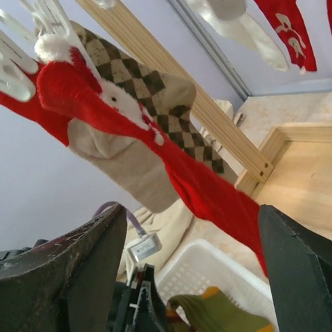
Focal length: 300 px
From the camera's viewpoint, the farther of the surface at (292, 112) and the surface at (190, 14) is the surface at (190, 14).
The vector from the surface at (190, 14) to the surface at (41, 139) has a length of 545 millimetres.
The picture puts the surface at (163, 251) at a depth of 705 millimetres.
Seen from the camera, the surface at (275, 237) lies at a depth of 116 millimetres.
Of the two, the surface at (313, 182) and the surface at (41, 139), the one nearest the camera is the surface at (313, 182).
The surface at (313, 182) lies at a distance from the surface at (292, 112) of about 265 millimetres.
